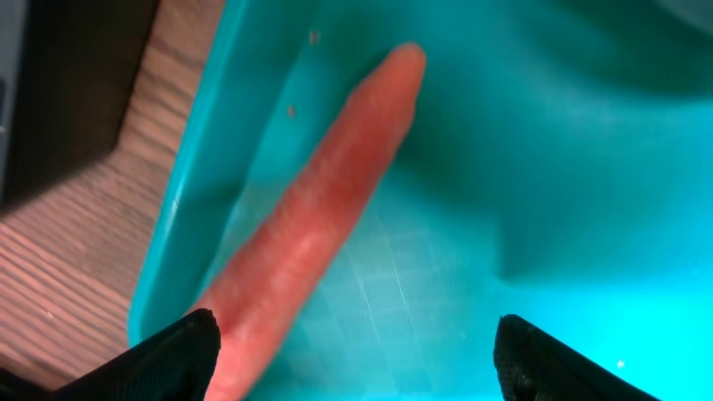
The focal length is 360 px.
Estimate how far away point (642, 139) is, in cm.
9.2
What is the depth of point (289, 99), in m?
0.10
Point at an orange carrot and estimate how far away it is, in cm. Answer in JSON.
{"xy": [256, 296], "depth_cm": 11.4}
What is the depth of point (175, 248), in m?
0.11
